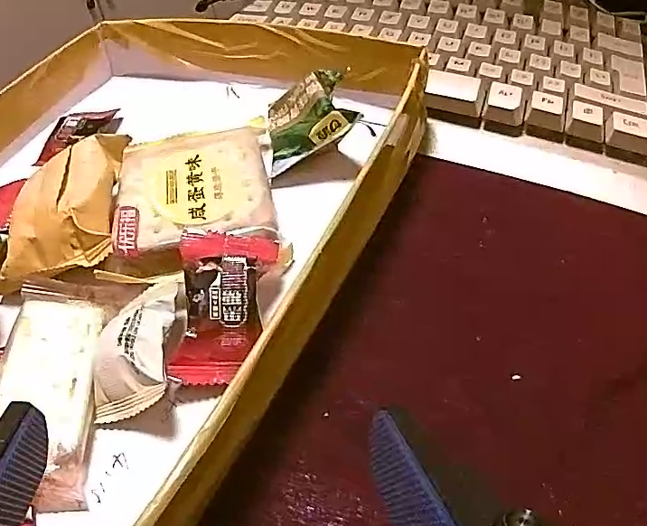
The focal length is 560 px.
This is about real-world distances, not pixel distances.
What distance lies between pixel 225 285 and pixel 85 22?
111.2 cm

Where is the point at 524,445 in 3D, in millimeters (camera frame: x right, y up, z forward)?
(70, -60, 174)

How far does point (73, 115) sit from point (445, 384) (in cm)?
26.9

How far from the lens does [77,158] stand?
233 mm

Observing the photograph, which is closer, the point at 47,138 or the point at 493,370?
the point at 493,370

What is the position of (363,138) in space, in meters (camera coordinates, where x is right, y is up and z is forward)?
(0.022, 0.064, 0.285)

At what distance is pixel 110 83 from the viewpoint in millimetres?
354

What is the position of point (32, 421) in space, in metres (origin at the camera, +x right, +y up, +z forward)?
(-0.058, -0.033, 0.099)

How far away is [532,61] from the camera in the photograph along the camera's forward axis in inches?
11.76

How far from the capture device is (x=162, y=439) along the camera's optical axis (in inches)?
6.94

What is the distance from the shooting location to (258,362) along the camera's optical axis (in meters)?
0.153

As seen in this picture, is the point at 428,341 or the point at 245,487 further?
the point at 428,341

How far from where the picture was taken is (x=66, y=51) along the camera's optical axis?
12.49 inches

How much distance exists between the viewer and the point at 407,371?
19.7 centimetres

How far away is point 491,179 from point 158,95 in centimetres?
21.0

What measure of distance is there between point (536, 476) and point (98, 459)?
0.147 m

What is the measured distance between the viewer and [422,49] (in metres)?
0.271

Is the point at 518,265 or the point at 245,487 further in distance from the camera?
the point at 518,265

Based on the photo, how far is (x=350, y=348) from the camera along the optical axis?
0.673 feet

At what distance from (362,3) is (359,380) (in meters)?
0.263

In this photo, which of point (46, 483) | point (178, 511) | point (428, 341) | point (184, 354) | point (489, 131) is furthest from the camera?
point (489, 131)

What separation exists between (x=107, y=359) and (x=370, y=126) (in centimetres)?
18.6

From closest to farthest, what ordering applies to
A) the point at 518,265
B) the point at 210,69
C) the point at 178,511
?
the point at 178,511 → the point at 518,265 → the point at 210,69
